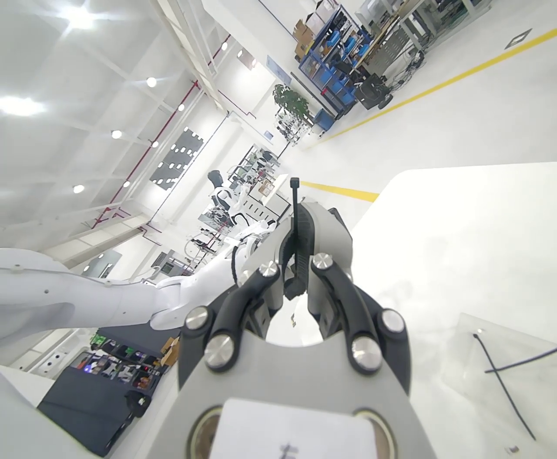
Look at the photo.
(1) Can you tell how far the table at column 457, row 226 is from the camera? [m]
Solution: 0.383 meters
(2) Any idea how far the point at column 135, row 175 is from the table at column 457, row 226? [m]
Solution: 7.939 meters
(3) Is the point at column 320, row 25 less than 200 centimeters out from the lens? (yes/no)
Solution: No
